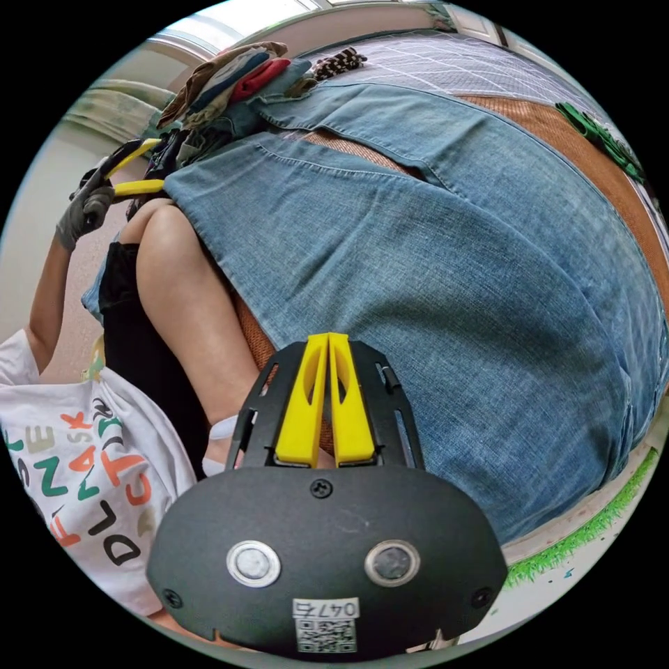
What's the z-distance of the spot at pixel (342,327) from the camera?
0.213 m
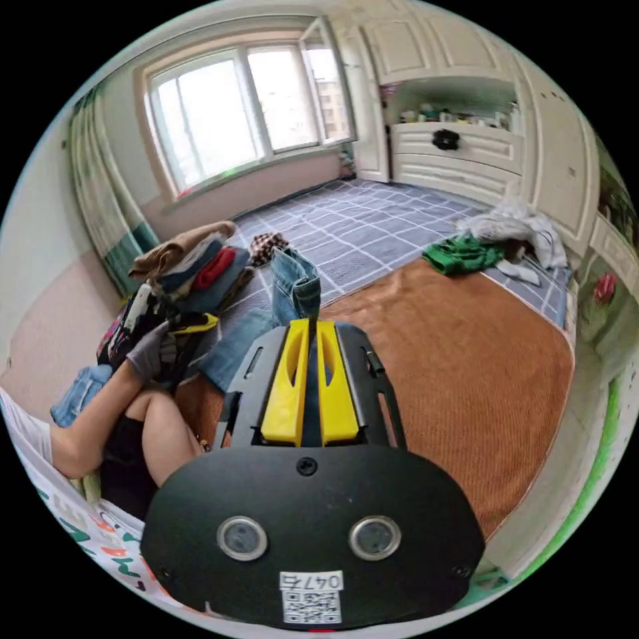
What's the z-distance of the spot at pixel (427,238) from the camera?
0.744 m
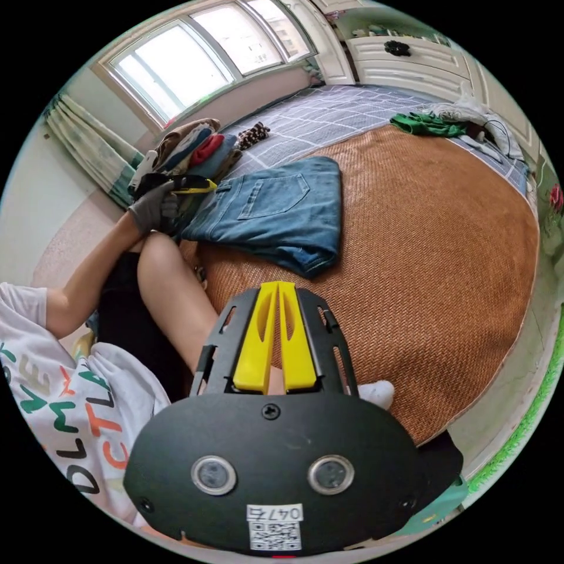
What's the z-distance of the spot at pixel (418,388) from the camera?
0.158 m
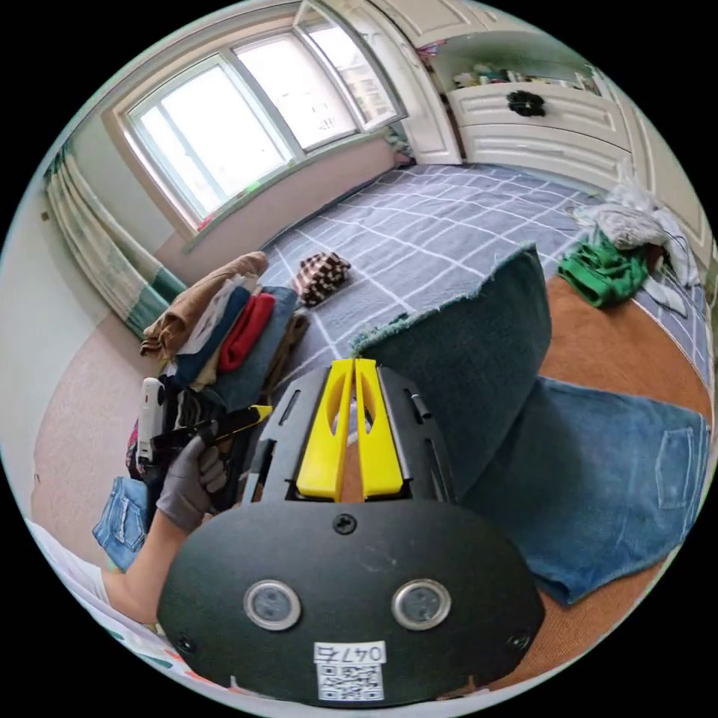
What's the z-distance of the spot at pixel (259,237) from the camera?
1.331 m
